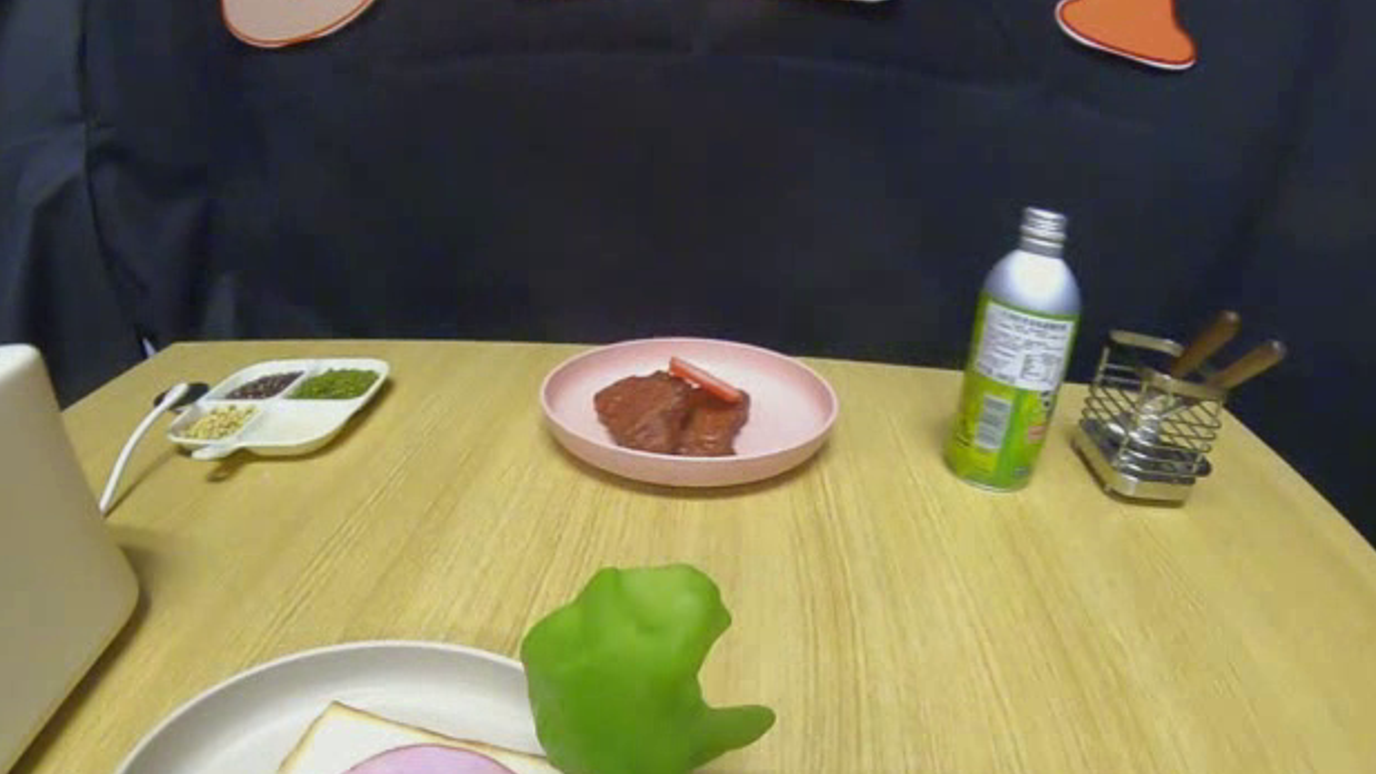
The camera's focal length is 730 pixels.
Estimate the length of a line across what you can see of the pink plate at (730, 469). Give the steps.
True size: about 21.2 cm
Edges: (545, 412), (835, 412)
Size in the image = 835 - 545 = 290 px
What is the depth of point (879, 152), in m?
0.602
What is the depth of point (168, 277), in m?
0.844
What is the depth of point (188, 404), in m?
0.554
